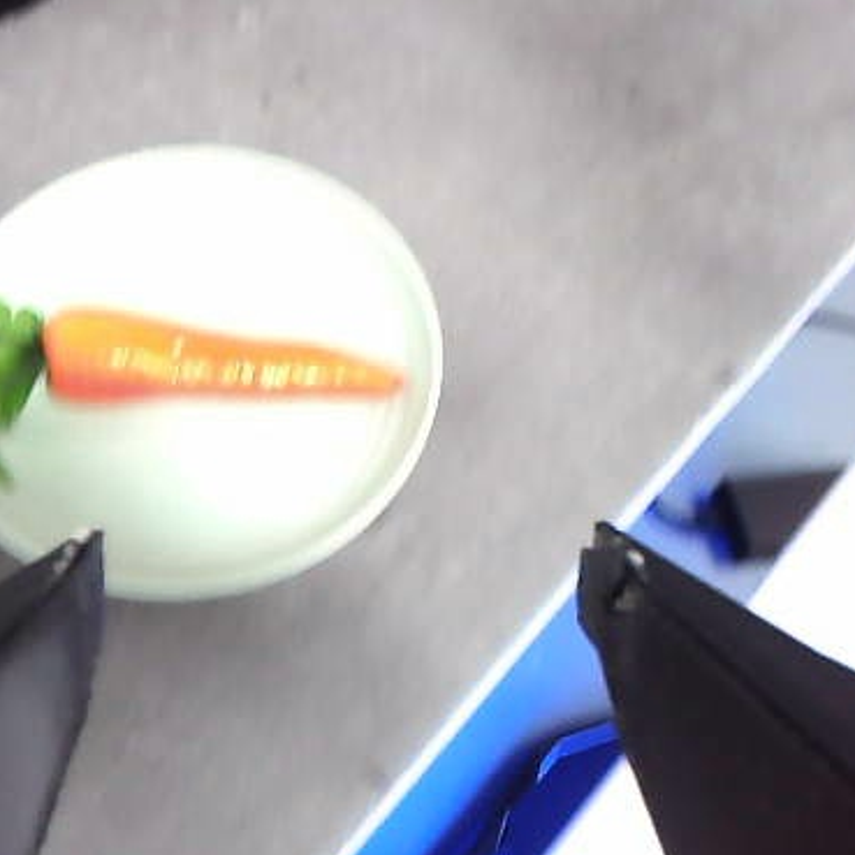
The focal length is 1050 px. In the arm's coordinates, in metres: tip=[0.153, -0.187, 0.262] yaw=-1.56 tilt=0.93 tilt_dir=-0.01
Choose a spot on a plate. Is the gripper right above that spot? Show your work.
Plate: pixel (218, 497)
Going straight down, the gripper lands at: (326, 852)
Error right in the image ≈ -0.043 m
Error up in the image ≈ 0.122 m
Image right, in the arm's axes = (cos(yaw), sin(yaw)) = (cos(-1.56), sin(-1.56)) = (0.011, -1.000)
Image up, in the arm's axes = (-sin(yaw), cos(yaw)) = (1.000, 0.011)
Move = error right * image right + error up * image up = -0.043 * (0.011, -1.000) + 0.122 * (1.000, 0.011) = (0.122, 0.044) m
Target = tip + move = (0.153, -0.187) + (0.122, 0.044) = (0.275, -0.143) m
Length of the move = sqrt(0.122^2 + 0.044^2) = 0.130 m
Lined up (within 0.02 m)? 0.130 >= 0.02, so no
